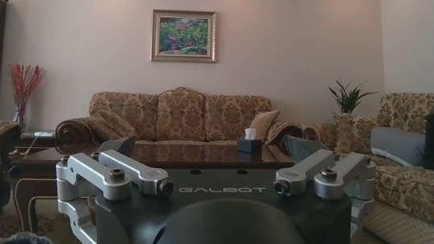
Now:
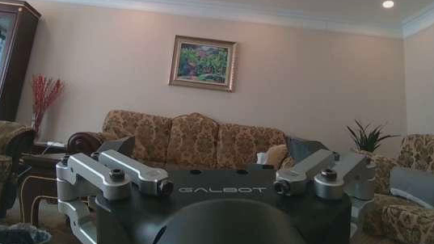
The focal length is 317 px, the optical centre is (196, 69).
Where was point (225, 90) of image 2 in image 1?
[208, 61]
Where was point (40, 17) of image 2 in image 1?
[8, 2]
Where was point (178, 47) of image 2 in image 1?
[157, 21]
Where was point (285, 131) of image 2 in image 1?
[270, 98]
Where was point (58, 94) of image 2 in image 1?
[39, 81]
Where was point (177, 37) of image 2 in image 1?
[155, 12]
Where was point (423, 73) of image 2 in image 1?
[399, 29]
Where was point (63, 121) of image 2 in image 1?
[47, 108]
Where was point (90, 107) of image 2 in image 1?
[73, 91]
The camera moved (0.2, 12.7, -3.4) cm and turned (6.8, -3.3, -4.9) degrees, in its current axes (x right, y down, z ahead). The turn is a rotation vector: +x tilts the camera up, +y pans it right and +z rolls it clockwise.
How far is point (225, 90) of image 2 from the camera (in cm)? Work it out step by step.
Same point in image 1: (208, 61)
Lens distortion: small
Corrected for the turn = (208, 61) rotated by (-6.8, 3.3, 4.9) degrees = (225, 101)
Parallax in y = 101 - 90 = 11 px
Pixels from centre = 101 - 69 = 32 px
Depth = (focal length × move down - pixels from centre × move ahead) / parallax = (317 × 12.7 - 32 × (-3.4)) / 11 = (4025.9 - (-108.8)) / 11 = 4134.7 / 11 = 375.9 cm
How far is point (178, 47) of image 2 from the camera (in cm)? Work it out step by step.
Same point in image 1: (157, 21)
Lens distortion: small
Corrected for the turn = (157, 21) rotated by (-6.8, 3.3, 4.9) degrees = (178, 57)
Parallax in y = 57 - 47 = 10 px
Pixels from centre = 57 - 69 = -12 px
Depth = (focal length × move down - pixels from centre × move ahead) / parallax = (317 × 12.7 - (-12) × (-3.4)) / 10 = (4025.9 - 40.8) / 10 = 3985.1 / 10 = 398.5 cm
